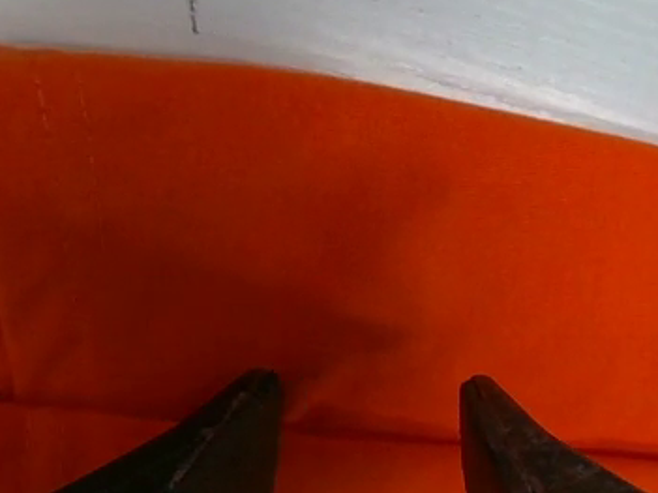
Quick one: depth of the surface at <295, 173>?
138 mm.
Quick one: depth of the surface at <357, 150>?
140 mm.
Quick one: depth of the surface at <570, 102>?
151 mm.
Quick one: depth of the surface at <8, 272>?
131 mm.
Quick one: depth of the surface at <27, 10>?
123 mm.
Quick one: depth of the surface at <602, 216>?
162 mm.
